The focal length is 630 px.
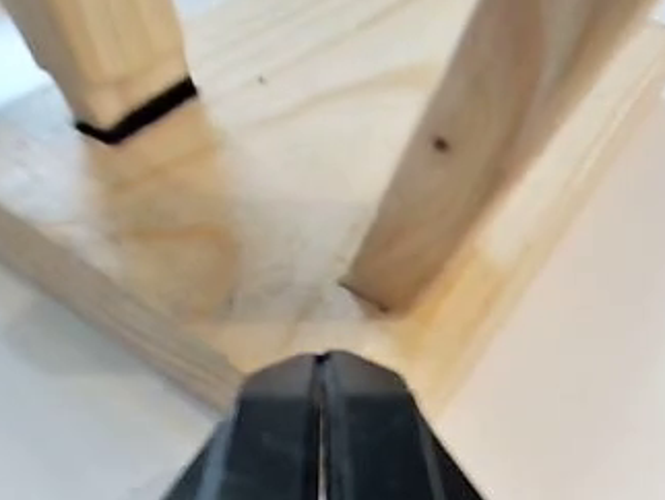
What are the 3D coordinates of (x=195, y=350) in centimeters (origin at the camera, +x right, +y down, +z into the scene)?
(-2.9, 2.1, 13.0)

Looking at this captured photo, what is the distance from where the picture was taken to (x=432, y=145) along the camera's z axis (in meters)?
0.114

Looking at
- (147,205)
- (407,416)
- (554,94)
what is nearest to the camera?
(407,416)

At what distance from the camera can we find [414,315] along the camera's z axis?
0.452 feet

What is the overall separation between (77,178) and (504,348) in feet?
0.384

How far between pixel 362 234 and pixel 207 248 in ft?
0.122

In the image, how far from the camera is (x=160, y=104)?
0.179 metres

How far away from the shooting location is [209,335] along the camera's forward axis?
0.128 metres

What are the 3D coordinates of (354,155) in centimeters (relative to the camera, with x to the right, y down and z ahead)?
(0.6, -2.5, 17.7)

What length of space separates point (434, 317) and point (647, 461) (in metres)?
0.063

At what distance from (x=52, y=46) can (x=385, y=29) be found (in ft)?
0.373

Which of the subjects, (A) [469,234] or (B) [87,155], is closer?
(A) [469,234]

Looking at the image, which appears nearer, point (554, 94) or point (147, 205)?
point (554, 94)

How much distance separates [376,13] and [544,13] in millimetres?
151

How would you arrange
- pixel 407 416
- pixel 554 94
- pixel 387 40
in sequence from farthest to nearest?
pixel 387 40, pixel 554 94, pixel 407 416

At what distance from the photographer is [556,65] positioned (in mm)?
96

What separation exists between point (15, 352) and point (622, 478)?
0.477ft

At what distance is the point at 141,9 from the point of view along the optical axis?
163 mm

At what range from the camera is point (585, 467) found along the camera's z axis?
5.57 inches

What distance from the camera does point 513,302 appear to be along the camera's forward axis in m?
0.172

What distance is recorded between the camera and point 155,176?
0.531 feet

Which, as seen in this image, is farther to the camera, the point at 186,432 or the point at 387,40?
the point at 387,40

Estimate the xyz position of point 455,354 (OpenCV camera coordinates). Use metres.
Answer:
(0.028, 0.024, 0.143)
